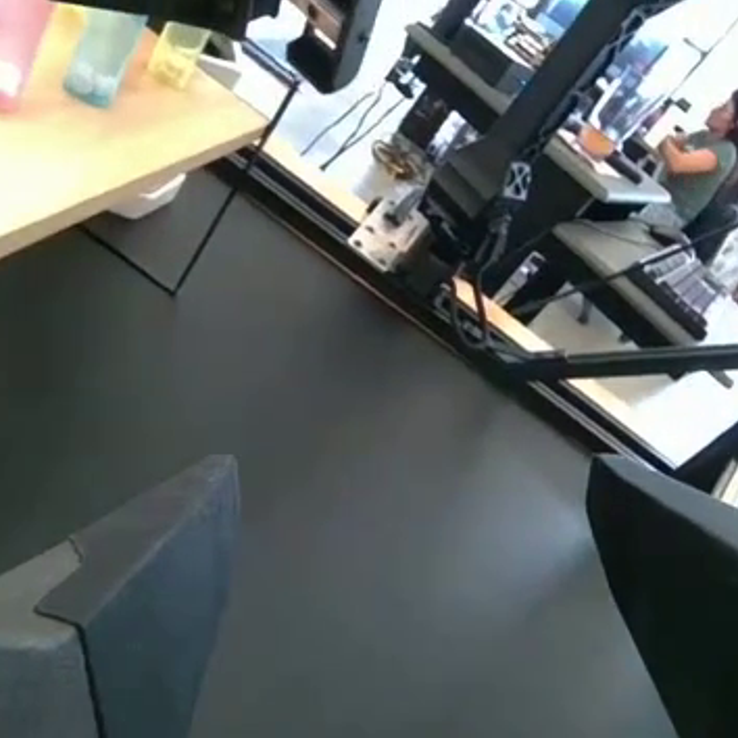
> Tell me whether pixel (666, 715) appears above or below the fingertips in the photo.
In the photo, pixel (666, 715) is below the fingertips.
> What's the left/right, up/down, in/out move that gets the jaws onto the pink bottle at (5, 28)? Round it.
Should be 5 inches to the left, 3 inches up and 7 inches forward.
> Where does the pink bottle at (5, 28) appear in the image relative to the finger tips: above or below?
In the image, the pink bottle at (5, 28) is above the finger tips.
